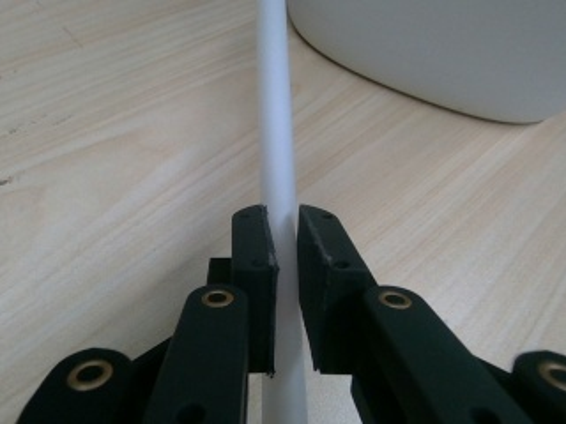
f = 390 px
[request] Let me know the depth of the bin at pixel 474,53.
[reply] That's 190 millimetres.
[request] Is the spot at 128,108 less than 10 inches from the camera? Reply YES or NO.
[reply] YES
